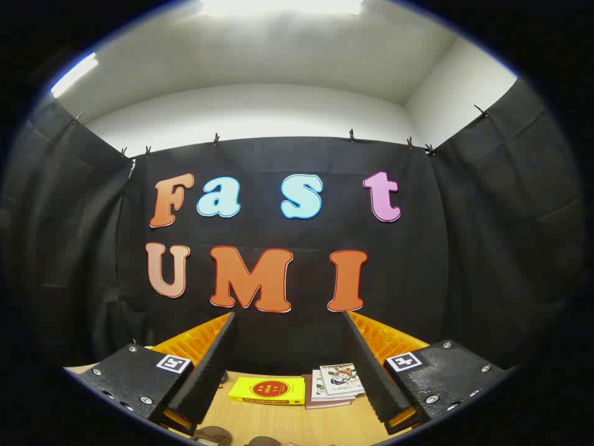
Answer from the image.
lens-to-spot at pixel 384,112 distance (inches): 78.6
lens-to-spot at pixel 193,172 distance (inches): 41.8
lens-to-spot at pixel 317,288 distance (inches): 32.8
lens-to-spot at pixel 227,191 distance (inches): 39.3
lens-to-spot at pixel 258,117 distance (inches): 68.1
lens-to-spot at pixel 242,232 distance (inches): 36.4
